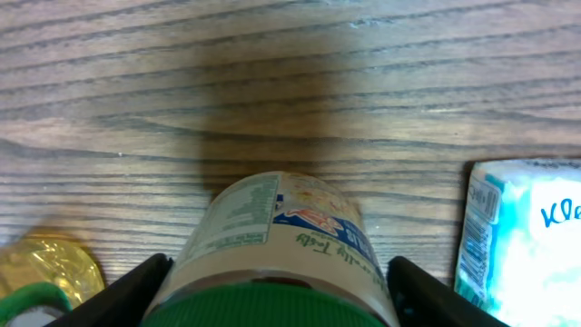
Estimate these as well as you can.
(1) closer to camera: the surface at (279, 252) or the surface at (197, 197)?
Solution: The surface at (279, 252).
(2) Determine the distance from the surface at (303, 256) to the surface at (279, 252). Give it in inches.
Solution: 0.2 inches.
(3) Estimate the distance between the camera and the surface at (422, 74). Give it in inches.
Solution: 4.0 inches.
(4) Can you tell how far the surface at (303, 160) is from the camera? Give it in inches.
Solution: 4.4 inches.
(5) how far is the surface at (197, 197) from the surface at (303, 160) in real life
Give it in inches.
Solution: 1.8 inches.
